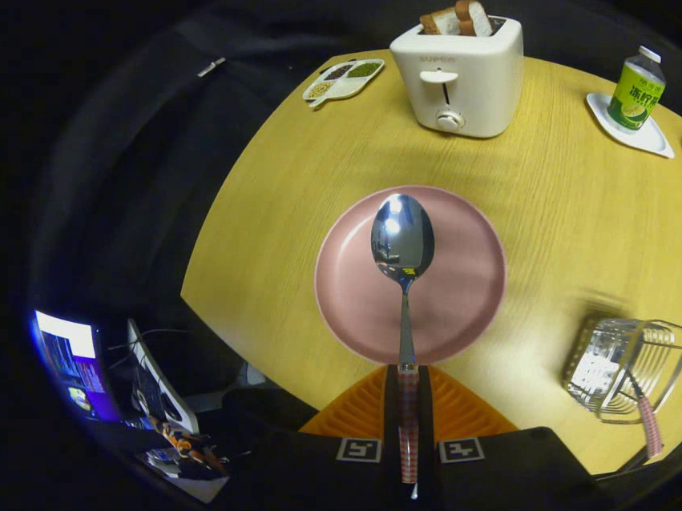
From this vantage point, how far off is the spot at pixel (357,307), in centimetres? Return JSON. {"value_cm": 29.1}
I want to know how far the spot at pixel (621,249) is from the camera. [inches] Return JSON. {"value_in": 6.1}
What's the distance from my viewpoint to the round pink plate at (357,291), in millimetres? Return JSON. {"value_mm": 296}
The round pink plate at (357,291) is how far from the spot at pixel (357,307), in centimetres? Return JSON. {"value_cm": 2.1}
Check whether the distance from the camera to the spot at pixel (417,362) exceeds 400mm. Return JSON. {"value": false}
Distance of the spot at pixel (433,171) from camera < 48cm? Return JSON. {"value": true}
